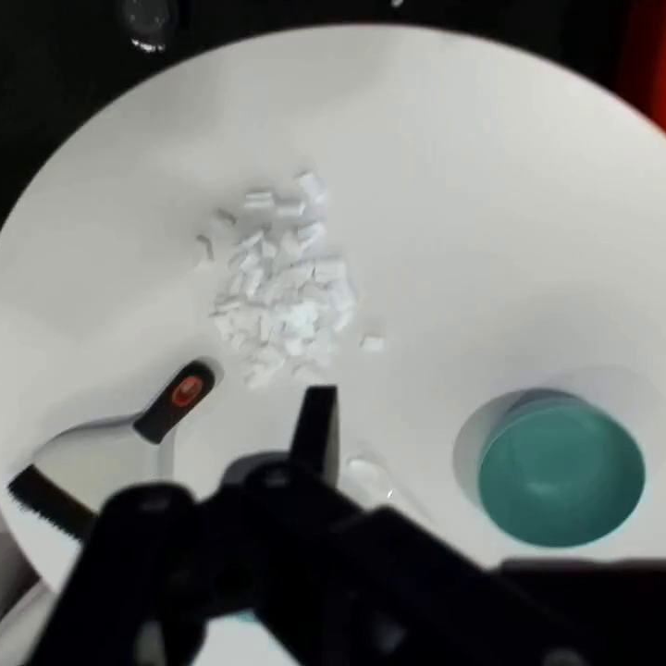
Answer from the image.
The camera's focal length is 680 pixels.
Question: Camera's view: is leftward or rightward the way to push the blue cup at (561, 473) so it ends up touching the dark handle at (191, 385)?
Answer: Leftward.

Question: If the dark handle got shoved away from the blue cup, would it move to the right from the camera's view?
Answer: No.

